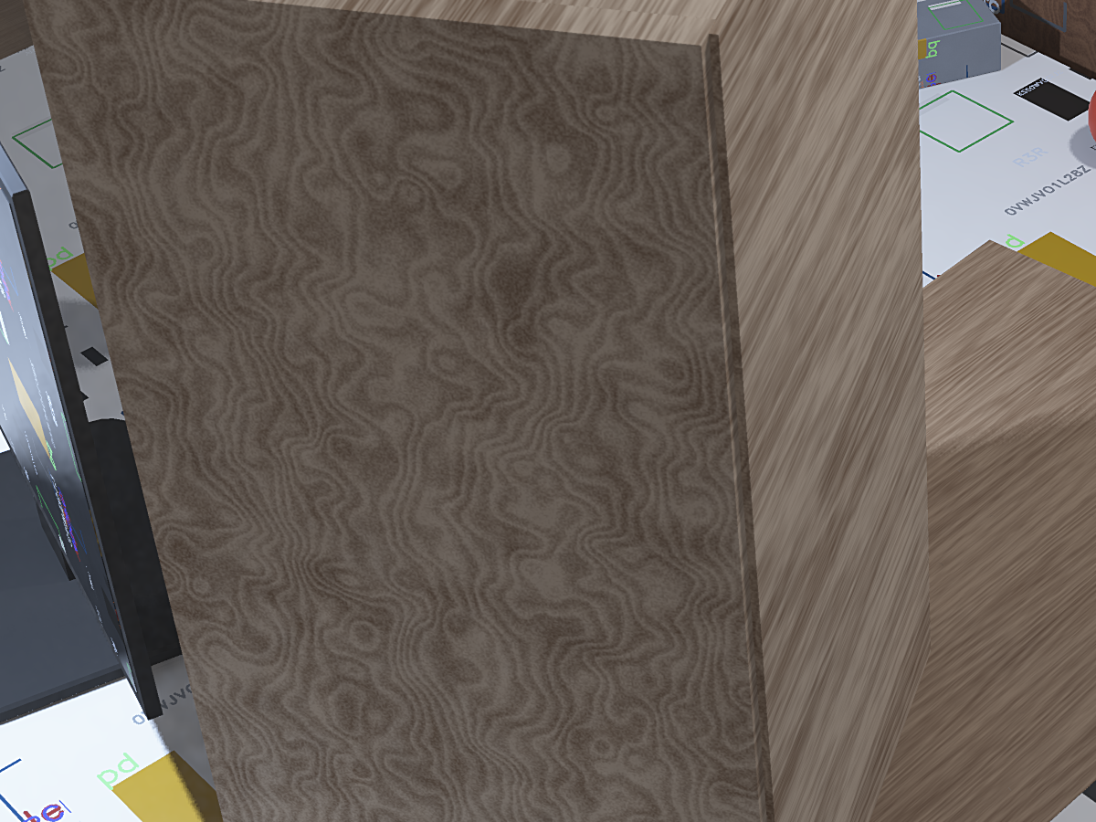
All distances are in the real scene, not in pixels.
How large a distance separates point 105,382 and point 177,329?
0.63 meters

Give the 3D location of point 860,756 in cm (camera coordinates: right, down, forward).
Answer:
(15.1, 16.7, 137.2)

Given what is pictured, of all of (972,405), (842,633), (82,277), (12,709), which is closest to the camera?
(842,633)

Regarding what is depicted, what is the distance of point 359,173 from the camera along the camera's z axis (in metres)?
1.06

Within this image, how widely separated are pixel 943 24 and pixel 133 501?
25.94 inches

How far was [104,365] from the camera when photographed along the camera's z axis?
1780 mm

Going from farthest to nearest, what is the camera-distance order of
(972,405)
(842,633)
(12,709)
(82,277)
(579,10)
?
1. (82,277)
2. (972,405)
3. (12,709)
4. (842,633)
5. (579,10)

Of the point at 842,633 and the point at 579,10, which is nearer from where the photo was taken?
the point at 579,10

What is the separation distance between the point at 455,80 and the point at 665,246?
0.318 ft

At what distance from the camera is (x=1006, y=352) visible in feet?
5.58

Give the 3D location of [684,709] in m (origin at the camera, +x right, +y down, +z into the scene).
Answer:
(0.057, 0.124, 1.183)

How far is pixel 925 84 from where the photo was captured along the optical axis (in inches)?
76.23

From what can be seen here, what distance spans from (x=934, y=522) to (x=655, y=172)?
616 millimetres

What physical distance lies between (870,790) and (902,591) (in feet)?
0.33

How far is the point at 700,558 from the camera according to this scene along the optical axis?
3.693 feet

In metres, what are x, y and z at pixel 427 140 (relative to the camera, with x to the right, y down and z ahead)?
(-0.044, -0.099, 1.041)

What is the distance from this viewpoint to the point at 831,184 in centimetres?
116.0

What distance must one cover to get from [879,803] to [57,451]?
0.44m

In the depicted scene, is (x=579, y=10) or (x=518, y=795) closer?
(x=579, y=10)

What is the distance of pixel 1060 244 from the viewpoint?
1781 millimetres

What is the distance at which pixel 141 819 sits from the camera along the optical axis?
4.809 ft

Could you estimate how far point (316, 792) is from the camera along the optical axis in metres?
1.30
